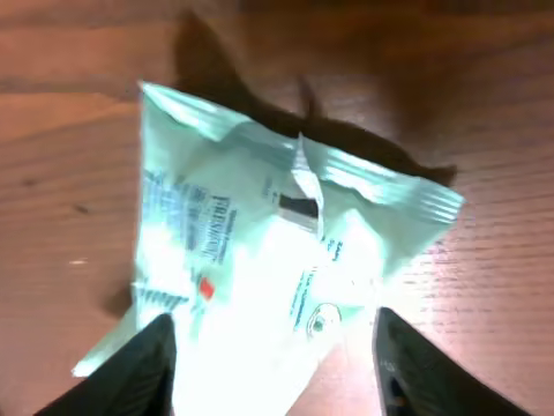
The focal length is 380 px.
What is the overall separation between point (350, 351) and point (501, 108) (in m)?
0.10

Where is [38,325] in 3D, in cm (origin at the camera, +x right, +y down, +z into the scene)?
(-11.2, 5.5, 17.1)

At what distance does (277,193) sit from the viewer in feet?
0.30

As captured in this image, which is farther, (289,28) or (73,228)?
(73,228)

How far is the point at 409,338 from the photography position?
7.9cm

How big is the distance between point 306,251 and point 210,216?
2.6 centimetres

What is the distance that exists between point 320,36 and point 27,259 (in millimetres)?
140

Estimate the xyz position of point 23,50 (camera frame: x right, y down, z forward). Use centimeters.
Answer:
(-7.0, -4.4, 10.1)

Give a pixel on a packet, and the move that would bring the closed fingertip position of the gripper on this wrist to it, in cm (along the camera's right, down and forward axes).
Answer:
(238,220), offset (-0.7, -3.1, -0.3)

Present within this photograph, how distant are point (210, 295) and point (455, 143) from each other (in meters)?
0.07

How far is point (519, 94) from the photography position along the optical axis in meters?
0.09

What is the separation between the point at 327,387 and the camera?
15.6cm

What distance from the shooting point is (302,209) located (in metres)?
0.09

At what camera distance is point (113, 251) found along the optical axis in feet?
0.45

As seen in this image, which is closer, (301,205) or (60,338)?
(301,205)

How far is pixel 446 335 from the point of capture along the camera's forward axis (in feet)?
0.42

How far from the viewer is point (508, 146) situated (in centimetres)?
9.2

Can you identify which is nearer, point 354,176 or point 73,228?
point 354,176
